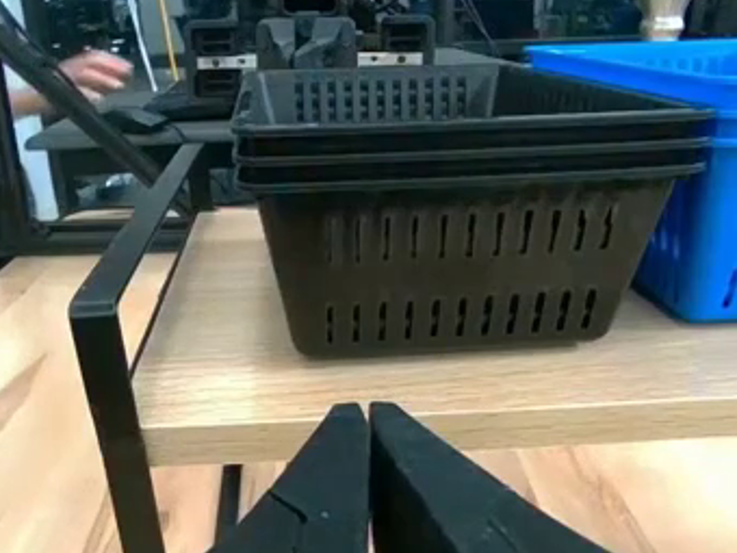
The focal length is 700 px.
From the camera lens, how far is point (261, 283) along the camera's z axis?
0.848 ft

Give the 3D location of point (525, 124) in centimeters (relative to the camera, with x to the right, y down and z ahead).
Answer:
(3.5, -3.4, 16.5)

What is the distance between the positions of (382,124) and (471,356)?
0.244ft

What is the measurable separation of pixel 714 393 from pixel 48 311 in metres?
0.577

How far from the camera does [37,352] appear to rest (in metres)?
0.541

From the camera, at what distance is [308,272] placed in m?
0.179

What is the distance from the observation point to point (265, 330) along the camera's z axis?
21.9cm

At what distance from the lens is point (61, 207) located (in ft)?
2.945

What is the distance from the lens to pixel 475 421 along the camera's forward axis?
178 millimetres

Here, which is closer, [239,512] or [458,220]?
[458,220]

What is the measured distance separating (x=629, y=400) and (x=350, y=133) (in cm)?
9.7

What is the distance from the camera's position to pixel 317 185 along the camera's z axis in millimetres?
162

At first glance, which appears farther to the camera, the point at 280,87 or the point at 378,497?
the point at 280,87

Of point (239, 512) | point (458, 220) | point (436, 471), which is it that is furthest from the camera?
point (239, 512)

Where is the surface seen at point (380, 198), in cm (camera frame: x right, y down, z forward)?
(0.2, -1.8, 16.8)

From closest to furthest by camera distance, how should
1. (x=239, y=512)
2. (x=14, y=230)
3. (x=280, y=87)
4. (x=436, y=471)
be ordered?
1. (x=436, y=471)
2. (x=280, y=87)
3. (x=239, y=512)
4. (x=14, y=230)

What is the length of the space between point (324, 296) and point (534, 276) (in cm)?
5.5

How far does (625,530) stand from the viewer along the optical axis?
35.9cm

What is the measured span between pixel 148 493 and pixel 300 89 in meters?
0.192

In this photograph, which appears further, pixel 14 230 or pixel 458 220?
pixel 14 230

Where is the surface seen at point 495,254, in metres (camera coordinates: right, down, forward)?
(0.032, -0.005, 0.182)

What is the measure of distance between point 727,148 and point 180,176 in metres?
0.181

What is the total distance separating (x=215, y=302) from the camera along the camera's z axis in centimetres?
24.2
